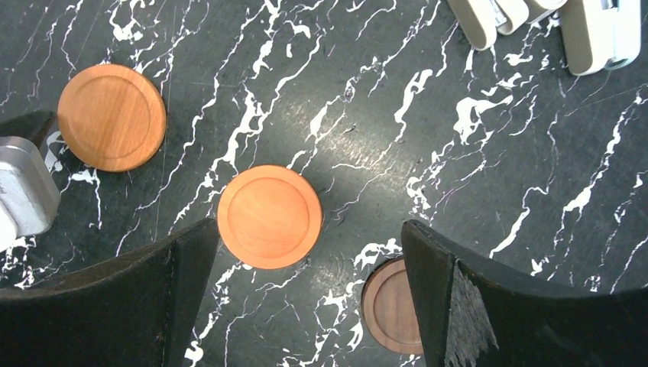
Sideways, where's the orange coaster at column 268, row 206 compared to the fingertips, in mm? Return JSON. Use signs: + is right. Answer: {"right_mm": -39}
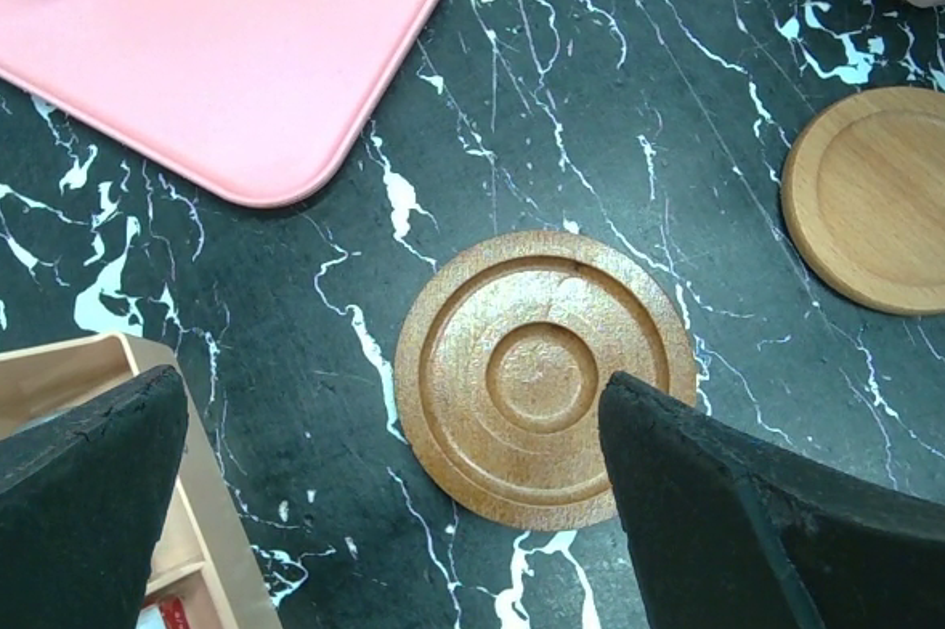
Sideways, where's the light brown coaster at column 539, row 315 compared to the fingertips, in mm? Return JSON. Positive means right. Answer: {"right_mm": 54}
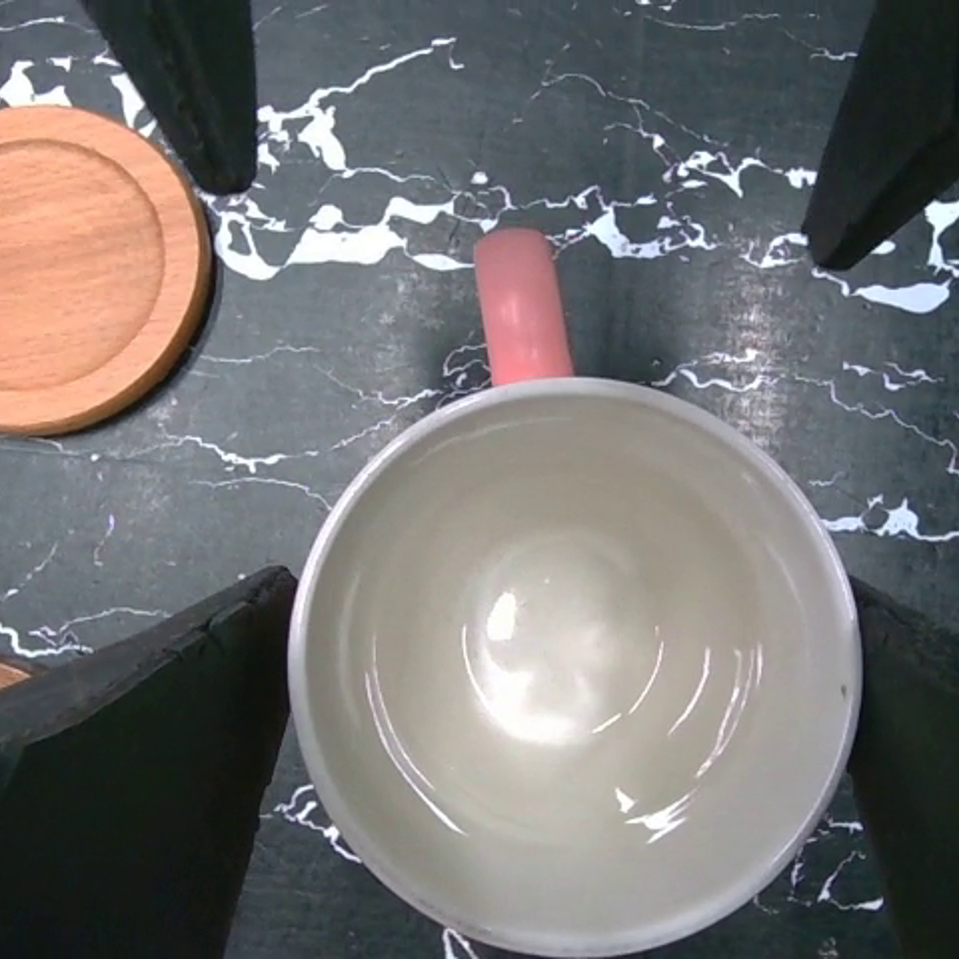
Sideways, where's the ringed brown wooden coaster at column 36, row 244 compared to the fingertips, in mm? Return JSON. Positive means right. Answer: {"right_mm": -139}
